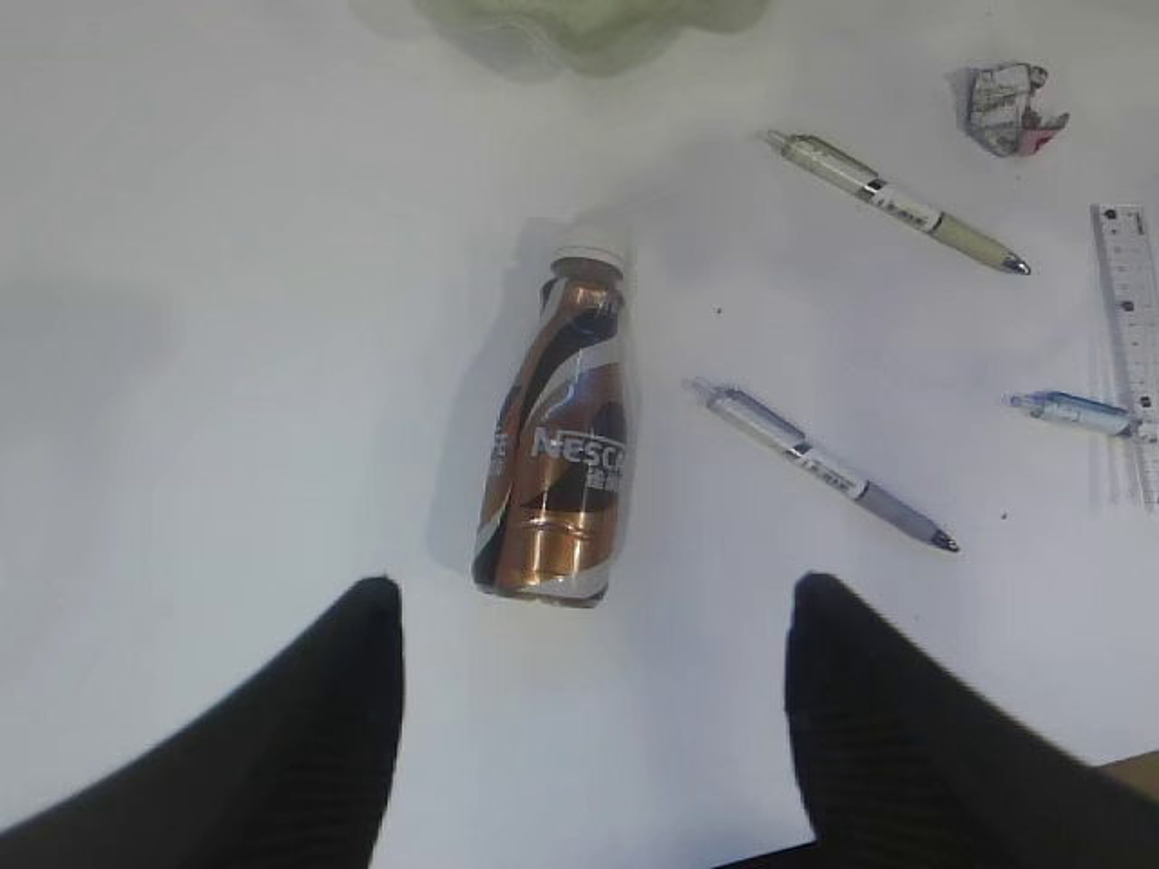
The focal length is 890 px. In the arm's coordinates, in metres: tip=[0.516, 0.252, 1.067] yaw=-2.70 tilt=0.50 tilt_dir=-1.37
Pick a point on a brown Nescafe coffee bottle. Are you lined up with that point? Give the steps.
Brown Nescafe coffee bottle: pixel (558, 440)
Where the gripper would land: (512, 553)
Gap right in the image ≈ 0.018 m
Gap up in the image ≈ 0.045 m
Image right, in the arm's axes = (cos(yaw), sin(yaw)) = (cos(-2.70), sin(-2.70)) = (-0.904, -0.427)
Image up, in the arm's axes = (-sin(yaw), cos(yaw)) = (0.427, -0.904)
Move = gap right × image right + gap up × image up = 0.018 × (-0.904, -0.427) + 0.045 × (0.427, -0.904) = (0.003, -0.048) m
New position = tip + move = (0.516, 0.252) + (0.003, -0.048) = (0.519, 0.204) m
Distance to move = √(0.003² + (-0.048)²) = 0.048 m
Lined up (within 0.02 m)? 0.048 ≥ 0.02, so no
